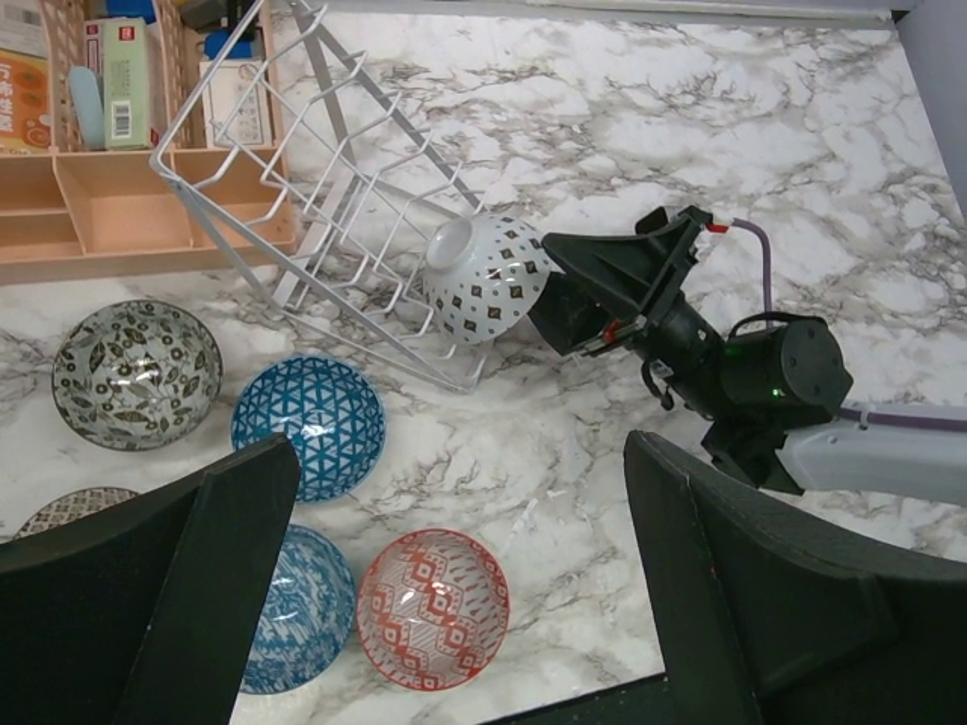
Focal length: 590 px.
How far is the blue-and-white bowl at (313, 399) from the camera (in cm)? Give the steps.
Physical size ≈ 11.6 cm
Edges: (257, 377), (369, 470)
Size in the image = √((369 - 257)² + (470 - 377)²) = 146 px
Depth = focal length × physical size / size in the image = 590 × 11.6 / 146 = 46.9 cm
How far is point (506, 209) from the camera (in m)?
0.609
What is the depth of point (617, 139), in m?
0.661
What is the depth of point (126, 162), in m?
0.456
